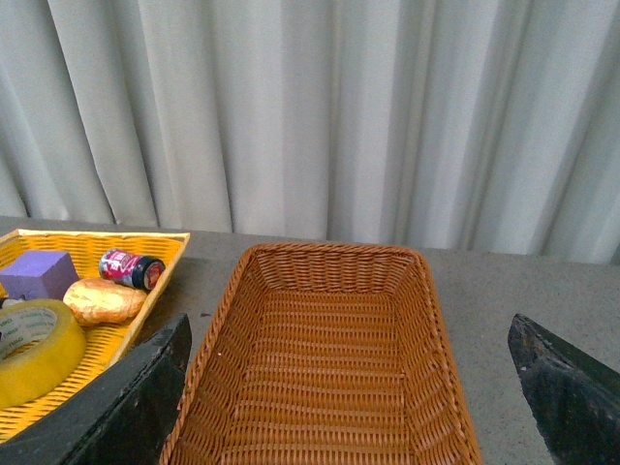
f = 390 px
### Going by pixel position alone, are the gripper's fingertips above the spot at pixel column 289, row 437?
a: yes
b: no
a

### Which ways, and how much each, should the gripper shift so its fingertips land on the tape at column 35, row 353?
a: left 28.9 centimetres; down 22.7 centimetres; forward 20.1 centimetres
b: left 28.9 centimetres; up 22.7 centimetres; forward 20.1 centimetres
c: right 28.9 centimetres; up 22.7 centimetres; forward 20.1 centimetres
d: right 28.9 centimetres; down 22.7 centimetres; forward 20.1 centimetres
a

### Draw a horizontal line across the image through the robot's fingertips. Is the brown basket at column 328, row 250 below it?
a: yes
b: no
b

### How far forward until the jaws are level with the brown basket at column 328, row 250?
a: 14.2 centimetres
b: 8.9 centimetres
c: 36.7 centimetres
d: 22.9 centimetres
c

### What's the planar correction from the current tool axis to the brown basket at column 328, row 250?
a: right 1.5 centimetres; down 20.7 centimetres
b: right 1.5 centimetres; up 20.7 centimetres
a

